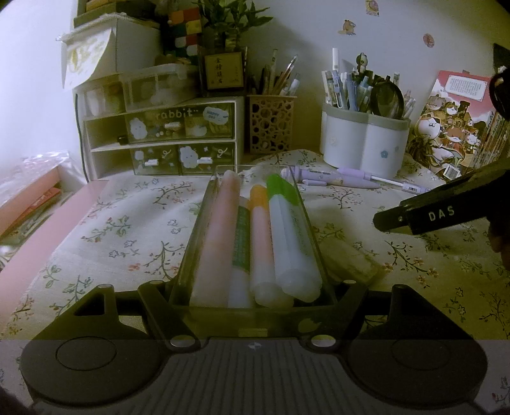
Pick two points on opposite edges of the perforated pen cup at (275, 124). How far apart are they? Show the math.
Real span ~ 6.9 cm
Edge pixels: (249, 124), (292, 124)
Apparent span = 292 - 249 = 43 px
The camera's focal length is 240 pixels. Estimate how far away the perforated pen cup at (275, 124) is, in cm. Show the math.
Depth = focal length * real span / apparent span = 240 * 6.9 / 43 = 38.5 cm
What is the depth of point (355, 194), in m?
0.274
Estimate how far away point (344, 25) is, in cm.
30.8
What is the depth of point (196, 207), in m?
0.241
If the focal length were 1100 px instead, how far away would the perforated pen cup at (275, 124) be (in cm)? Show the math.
Depth = focal length * real span / apparent span = 1100 * 6.9 / 43 = 176.5 cm
